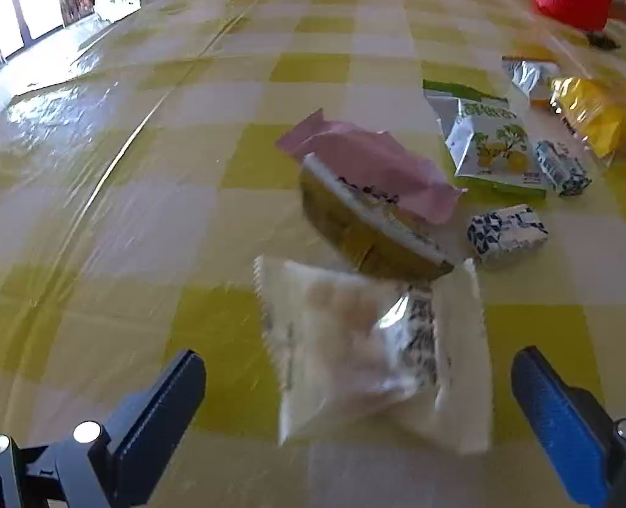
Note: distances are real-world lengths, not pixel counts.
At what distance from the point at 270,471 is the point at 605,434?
0.096 metres

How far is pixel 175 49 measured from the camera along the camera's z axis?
307 mm

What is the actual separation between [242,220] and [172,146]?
81 millimetres

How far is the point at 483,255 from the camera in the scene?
5.65 inches

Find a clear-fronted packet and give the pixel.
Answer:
(362, 351)

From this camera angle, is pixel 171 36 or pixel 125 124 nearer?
pixel 125 124

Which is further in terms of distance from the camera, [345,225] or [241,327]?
[241,327]

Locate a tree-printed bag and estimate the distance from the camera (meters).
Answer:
[494,140], 0.161 meters

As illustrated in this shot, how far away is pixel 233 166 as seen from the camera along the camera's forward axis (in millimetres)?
191

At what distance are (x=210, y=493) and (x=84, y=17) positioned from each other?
17.293 feet

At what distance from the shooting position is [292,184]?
18.1 cm

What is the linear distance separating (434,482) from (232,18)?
446mm

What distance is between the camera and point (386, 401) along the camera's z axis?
9.5 centimetres

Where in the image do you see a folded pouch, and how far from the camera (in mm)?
(379, 158), 157 mm

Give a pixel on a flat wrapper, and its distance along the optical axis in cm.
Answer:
(373,219), 10.6 cm

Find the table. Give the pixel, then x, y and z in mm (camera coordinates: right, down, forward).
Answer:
(119, 188), at (-109, -35, 186)

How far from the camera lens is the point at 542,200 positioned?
171 millimetres

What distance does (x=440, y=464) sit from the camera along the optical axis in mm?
102

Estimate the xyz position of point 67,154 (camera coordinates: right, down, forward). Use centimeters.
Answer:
(-17.3, -6.7, 21.3)

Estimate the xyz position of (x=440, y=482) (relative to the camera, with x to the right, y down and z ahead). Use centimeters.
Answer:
(3.8, 7.4, 9.8)

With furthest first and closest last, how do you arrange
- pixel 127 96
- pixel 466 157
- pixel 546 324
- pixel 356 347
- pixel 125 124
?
pixel 127 96 → pixel 125 124 → pixel 466 157 → pixel 546 324 → pixel 356 347

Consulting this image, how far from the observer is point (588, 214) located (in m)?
0.165
